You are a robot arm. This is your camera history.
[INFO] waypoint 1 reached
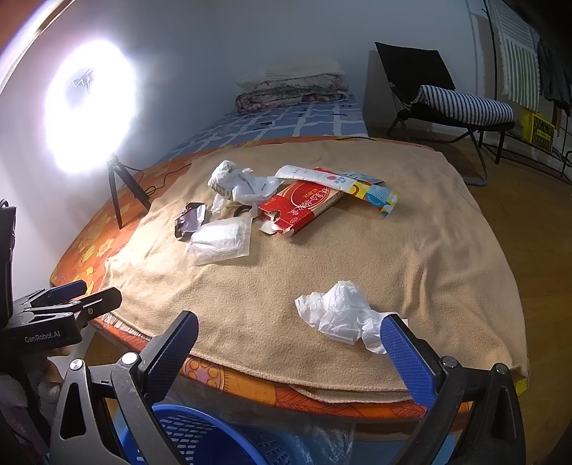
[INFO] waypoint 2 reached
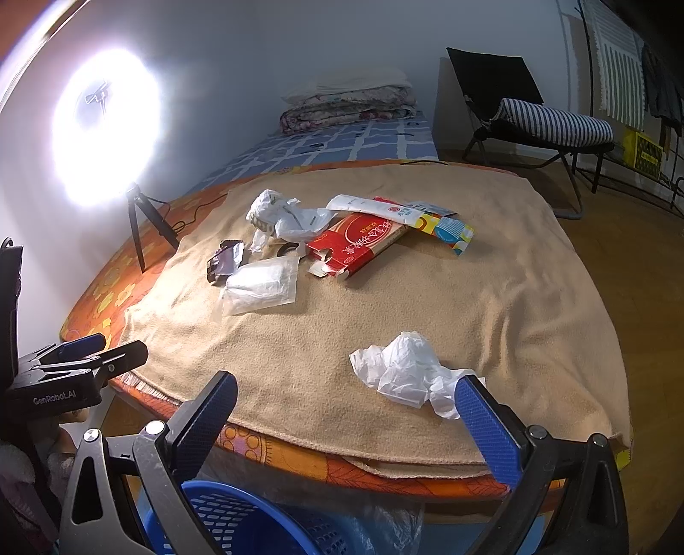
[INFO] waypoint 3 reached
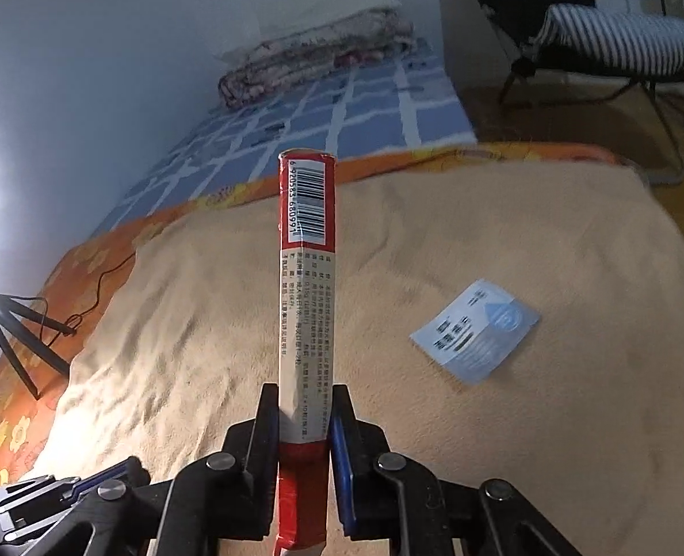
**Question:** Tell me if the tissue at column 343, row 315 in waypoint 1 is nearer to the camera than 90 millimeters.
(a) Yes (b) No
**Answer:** b

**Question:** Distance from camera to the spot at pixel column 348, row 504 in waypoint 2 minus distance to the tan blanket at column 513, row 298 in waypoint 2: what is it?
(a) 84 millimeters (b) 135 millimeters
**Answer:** b

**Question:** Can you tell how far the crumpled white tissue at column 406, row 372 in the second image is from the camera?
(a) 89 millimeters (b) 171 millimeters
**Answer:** b

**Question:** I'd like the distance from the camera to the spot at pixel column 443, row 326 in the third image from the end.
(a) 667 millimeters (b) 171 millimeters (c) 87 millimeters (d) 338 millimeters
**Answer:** b

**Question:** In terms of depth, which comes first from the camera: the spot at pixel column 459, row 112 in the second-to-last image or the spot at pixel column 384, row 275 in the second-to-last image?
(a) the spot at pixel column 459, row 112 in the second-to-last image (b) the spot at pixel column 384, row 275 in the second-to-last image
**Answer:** b

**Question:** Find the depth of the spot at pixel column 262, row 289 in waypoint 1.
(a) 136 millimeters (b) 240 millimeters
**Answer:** b

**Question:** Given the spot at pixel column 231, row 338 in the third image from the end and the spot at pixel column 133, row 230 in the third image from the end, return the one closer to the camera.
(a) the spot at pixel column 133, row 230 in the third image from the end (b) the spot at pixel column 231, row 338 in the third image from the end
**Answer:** b

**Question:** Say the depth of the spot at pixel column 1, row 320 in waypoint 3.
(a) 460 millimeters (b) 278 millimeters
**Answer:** b

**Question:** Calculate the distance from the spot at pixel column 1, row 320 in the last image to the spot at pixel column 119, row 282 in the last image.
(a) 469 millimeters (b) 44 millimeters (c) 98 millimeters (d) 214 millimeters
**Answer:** d

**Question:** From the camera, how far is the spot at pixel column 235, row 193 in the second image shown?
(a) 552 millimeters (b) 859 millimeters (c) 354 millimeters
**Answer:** a

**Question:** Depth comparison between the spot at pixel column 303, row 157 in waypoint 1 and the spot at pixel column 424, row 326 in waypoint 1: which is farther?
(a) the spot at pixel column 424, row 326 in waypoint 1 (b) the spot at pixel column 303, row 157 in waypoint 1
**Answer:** b

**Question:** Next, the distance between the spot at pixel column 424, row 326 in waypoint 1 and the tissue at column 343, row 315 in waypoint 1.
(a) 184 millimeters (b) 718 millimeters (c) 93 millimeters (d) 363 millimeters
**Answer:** c

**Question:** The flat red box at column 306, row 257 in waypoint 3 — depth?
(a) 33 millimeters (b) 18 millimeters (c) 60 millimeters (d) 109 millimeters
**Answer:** d

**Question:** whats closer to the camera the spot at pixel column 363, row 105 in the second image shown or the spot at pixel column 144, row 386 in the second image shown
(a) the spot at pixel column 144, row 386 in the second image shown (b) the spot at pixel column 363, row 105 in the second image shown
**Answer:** a

